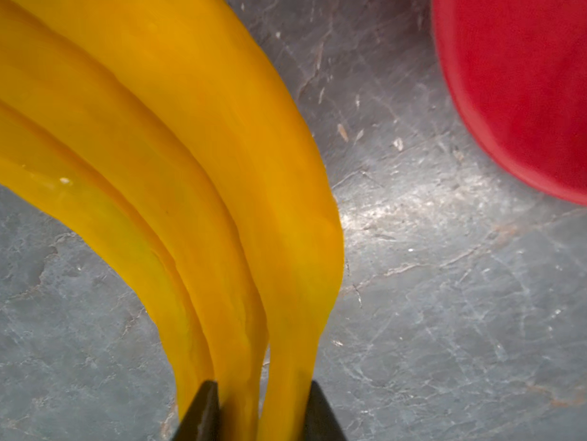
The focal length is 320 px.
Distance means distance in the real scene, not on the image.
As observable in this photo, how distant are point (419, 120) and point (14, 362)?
308 mm

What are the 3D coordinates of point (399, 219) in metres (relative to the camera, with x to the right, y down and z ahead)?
(0.045, 0.000, 0.146)

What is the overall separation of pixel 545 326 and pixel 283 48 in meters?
0.166

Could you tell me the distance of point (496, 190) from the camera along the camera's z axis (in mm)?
138

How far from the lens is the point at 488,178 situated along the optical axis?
0.447 feet

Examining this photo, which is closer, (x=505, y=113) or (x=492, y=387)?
(x=505, y=113)

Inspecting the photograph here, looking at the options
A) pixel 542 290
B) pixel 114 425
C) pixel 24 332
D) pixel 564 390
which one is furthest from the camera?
pixel 114 425

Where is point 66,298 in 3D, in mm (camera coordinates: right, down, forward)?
(-144, 46, 185)

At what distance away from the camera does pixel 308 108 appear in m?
0.129

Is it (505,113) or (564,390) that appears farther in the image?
(564,390)

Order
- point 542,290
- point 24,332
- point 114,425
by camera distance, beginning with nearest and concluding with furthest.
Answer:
1. point 542,290
2. point 24,332
3. point 114,425

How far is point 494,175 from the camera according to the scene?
0.136m

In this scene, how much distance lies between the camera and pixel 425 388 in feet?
0.615

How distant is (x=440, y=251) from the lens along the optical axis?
15.2cm

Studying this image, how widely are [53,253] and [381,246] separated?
0.181 meters

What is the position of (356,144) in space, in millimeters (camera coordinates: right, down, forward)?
(24, -29, 134)

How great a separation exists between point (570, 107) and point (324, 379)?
0.161m

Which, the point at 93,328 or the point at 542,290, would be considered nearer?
the point at 542,290

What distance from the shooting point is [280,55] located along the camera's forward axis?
0.398ft

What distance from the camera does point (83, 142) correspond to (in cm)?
9.6

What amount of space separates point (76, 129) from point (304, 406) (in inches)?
4.03

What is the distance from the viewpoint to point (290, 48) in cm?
12.0

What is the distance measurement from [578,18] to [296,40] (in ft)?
0.263
